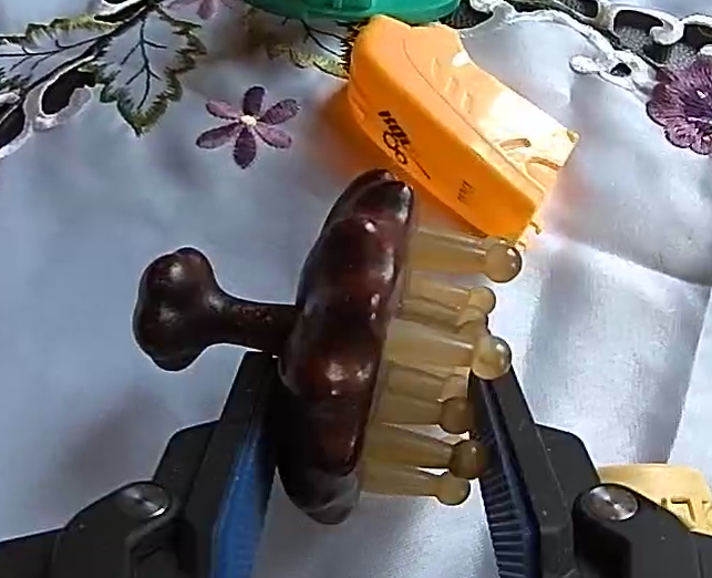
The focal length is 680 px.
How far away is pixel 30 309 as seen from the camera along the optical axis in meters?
0.159

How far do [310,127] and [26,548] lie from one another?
0.137m

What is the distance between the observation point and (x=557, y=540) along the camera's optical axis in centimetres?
7.6

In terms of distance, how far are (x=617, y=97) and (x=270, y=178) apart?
0.108m

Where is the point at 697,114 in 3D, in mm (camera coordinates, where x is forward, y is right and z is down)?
(191, 108, -52)

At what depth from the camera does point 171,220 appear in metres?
0.171

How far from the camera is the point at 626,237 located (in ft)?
0.565

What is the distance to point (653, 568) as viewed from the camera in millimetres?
68

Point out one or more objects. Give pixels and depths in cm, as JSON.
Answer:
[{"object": "floral cloth", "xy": [599, 40], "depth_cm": 20.4}]

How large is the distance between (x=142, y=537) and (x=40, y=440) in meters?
0.085

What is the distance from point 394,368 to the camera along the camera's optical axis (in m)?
0.109

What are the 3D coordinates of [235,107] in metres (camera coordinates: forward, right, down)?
(0.189, -0.035, -0.051)

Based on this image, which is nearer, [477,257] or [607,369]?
[477,257]

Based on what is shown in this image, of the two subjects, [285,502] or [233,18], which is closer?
[285,502]

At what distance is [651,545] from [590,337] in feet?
0.305

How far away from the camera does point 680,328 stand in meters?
0.161

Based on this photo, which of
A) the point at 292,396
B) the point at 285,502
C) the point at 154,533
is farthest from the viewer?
the point at 285,502

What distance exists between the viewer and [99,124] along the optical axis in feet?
0.603
